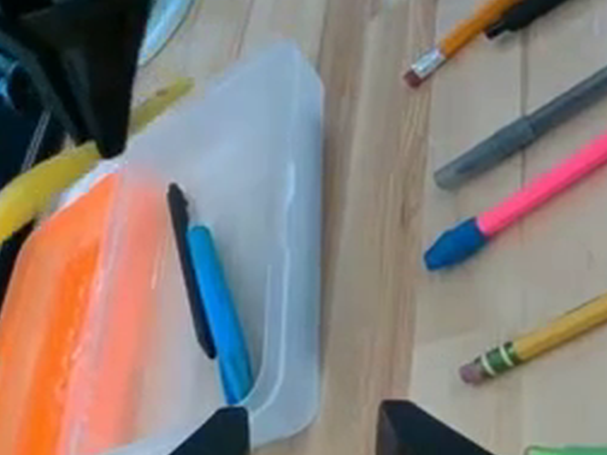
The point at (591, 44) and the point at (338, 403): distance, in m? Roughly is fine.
0.17 meters
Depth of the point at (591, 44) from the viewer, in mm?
309 millimeters
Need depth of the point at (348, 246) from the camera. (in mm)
347 millimeters
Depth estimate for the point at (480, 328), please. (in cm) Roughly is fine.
28 centimeters
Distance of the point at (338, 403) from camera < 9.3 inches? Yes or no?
no
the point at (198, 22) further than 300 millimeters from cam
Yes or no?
yes
